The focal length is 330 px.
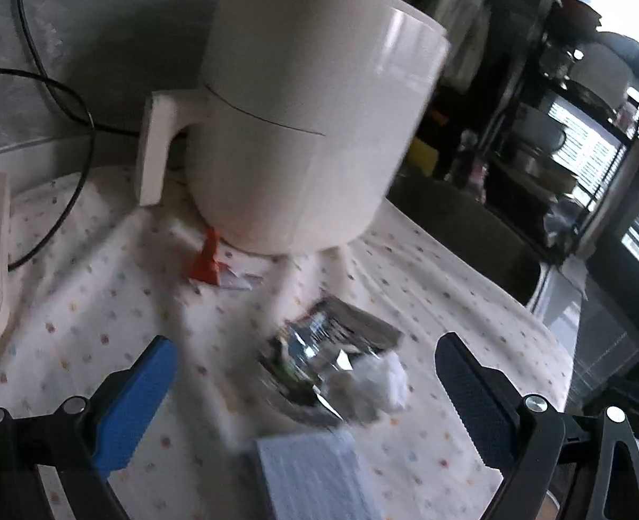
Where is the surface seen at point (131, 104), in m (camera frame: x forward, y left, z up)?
(0.318, 0.229, 0.188)

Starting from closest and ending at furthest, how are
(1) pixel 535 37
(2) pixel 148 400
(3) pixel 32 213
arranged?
(2) pixel 148 400 < (3) pixel 32 213 < (1) pixel 535 37

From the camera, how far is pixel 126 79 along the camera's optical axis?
0.292 meters

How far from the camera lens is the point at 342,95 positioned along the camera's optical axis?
21.5 centimetres

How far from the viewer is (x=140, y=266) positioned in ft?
0.828

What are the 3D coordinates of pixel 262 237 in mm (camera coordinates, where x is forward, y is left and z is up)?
(291, 51, 21)

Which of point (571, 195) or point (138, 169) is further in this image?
point (571, 195)

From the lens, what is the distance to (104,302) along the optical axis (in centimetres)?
21.4

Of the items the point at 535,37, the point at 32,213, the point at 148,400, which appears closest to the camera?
the point at 148,400

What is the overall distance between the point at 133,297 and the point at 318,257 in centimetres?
18.3

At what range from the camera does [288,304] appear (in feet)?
0.909

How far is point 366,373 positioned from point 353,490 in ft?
0.248

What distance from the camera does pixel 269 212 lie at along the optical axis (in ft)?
0.898

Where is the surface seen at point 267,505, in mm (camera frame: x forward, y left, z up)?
(141, 27, -137)

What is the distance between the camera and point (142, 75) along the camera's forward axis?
302 mm

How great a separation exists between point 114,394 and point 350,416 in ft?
0.532

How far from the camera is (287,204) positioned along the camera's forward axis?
0.888ft

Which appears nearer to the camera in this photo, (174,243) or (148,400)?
(148,400)

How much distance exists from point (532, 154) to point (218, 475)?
76.4 cm

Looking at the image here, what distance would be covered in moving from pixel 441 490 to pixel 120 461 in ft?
0.738

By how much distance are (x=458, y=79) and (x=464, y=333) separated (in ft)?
1.914

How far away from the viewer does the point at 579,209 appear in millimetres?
609

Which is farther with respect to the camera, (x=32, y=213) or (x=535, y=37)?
(x=535, y=37)
